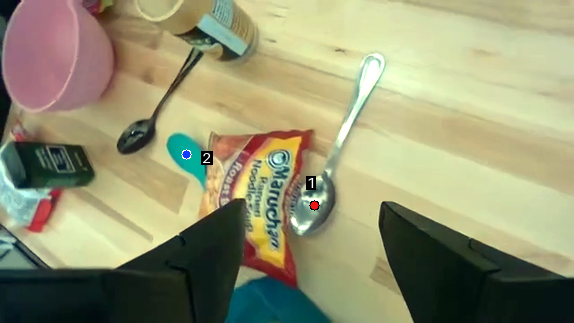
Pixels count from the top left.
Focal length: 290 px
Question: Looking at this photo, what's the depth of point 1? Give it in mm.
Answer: 271

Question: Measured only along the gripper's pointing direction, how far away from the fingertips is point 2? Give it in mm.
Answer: 223

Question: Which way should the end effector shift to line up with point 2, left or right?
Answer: left

